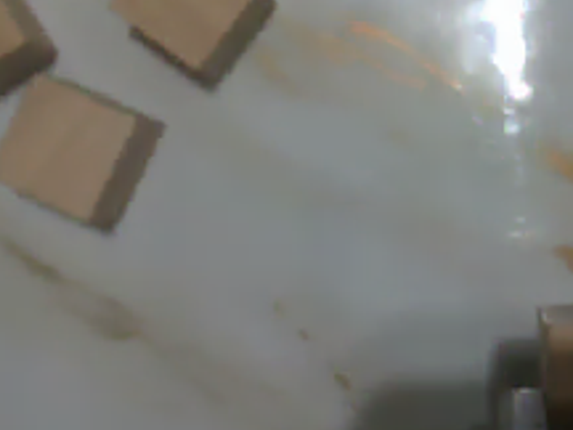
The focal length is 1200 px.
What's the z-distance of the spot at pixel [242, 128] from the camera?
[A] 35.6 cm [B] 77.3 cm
[A] 35.6 cm
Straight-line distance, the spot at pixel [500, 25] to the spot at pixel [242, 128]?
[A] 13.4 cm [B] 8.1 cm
[B] 8.1 cm
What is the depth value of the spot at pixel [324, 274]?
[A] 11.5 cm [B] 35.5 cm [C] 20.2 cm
[B] 35.5 cm
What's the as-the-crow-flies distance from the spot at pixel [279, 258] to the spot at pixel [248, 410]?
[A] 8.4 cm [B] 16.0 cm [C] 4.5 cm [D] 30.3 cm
[C] 4.5 cm
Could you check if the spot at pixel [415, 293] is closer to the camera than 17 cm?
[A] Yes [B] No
[B] No
